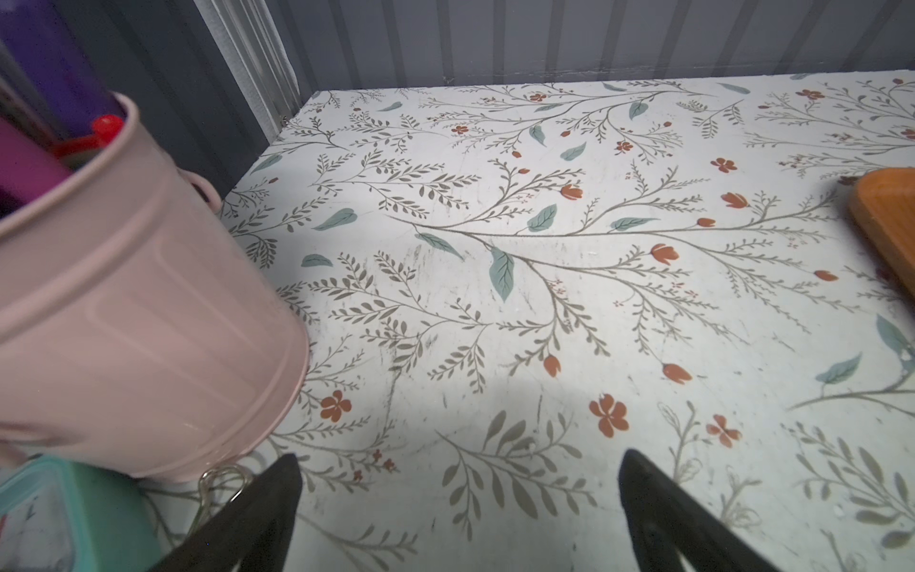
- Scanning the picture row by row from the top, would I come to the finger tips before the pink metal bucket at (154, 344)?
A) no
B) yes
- A
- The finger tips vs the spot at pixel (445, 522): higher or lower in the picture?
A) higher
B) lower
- A
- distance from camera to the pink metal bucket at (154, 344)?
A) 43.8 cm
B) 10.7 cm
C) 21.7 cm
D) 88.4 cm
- B
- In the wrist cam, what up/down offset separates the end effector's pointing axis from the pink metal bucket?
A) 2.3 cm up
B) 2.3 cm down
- A
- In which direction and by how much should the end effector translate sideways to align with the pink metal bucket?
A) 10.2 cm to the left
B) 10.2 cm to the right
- A
